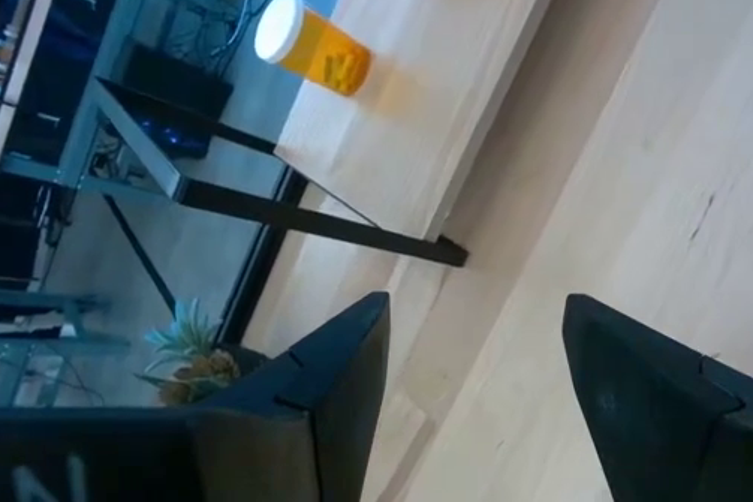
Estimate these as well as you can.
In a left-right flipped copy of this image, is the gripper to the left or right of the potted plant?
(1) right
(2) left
2
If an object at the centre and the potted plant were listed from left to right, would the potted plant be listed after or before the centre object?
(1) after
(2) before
2
